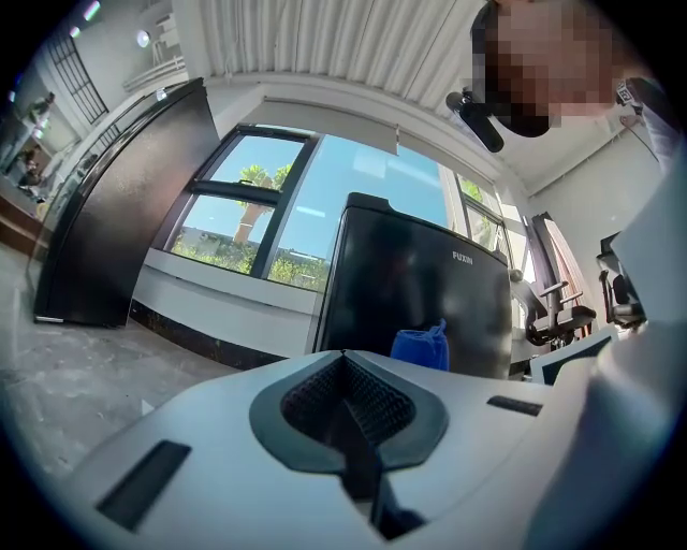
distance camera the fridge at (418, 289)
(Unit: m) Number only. 0.213
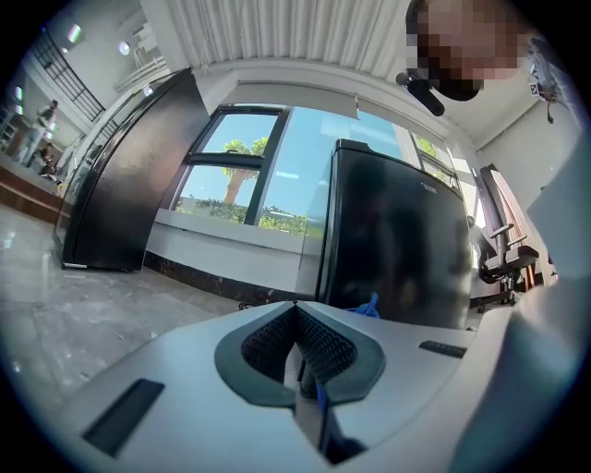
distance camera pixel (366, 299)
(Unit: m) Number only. 0.178
